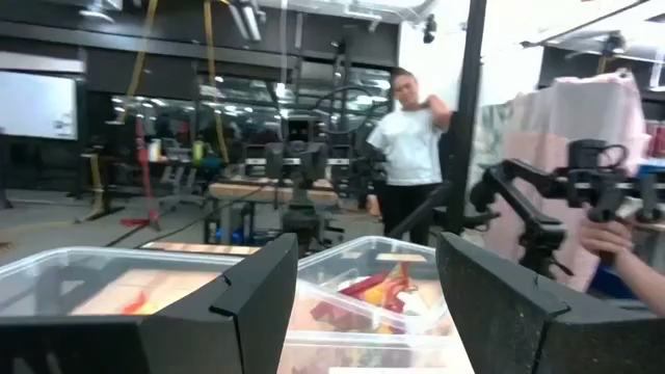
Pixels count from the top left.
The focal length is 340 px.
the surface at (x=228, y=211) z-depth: 8 feet
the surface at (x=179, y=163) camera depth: 15 feet
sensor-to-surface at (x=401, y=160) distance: 7 feet
